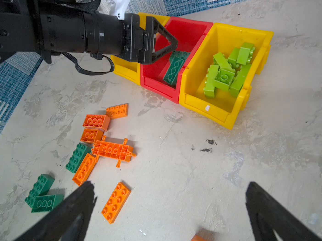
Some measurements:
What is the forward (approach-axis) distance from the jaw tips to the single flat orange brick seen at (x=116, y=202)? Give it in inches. 5.3
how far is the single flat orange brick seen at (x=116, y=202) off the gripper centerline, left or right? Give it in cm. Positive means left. 10.4
